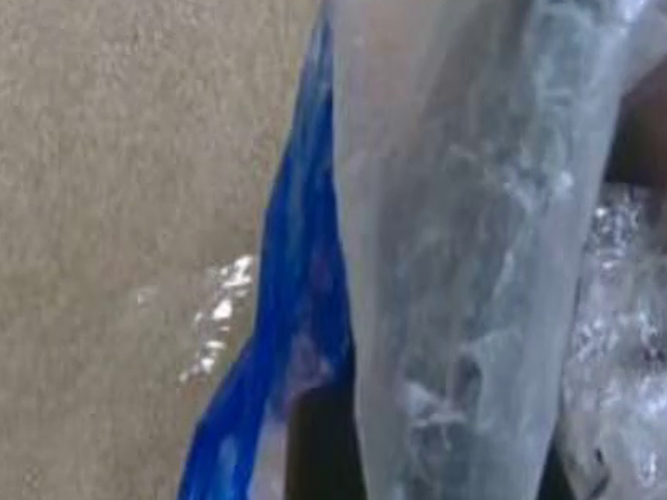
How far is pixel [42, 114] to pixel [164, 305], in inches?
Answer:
3.8 in.
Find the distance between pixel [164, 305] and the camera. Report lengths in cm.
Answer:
40.9 cm.
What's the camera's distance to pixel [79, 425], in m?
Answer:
0.388 m.
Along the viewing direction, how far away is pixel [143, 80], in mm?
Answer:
431 mm.
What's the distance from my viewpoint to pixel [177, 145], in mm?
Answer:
428 mm.
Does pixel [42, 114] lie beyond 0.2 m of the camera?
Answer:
Yes.
